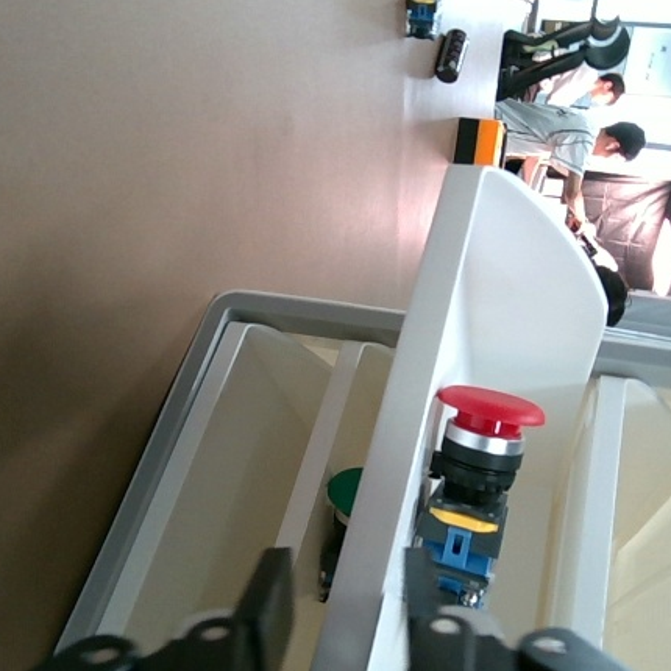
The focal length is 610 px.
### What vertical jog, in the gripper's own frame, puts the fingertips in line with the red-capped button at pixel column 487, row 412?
Relative to where the jaws point in the wrist view, the red-capped button at pixel column 487, row 412 is 3.8 cm up.

